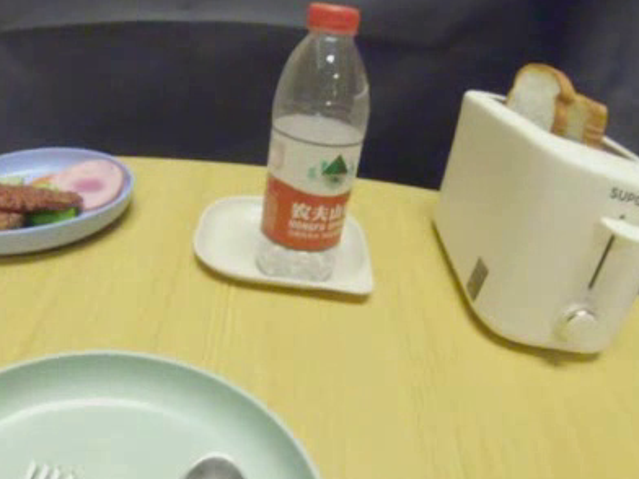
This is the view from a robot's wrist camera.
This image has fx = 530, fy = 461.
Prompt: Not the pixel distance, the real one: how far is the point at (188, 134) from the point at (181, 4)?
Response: The distance from the point at (188, 134) to the point at (181, 4) is 210 mm.

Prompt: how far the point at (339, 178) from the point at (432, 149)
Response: The segment joining the point at (339, 178) and the point at (432, 149) has a length of 420 mm.

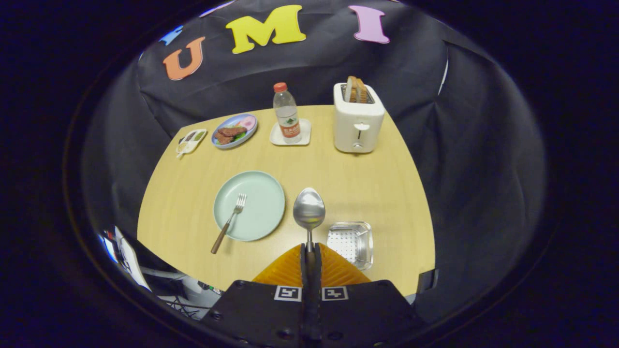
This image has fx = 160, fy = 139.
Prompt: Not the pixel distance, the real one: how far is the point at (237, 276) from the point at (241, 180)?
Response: The distance from the point at (237, 276) to the point at (241, 180) is 307 mm.

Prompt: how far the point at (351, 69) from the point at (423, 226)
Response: The segment joining the point at (351, 69) and the point at (423, 226) has a length of 737 mm.

